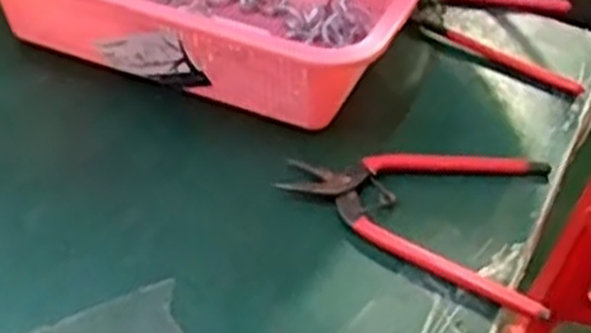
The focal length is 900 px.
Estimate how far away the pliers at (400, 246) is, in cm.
47.0
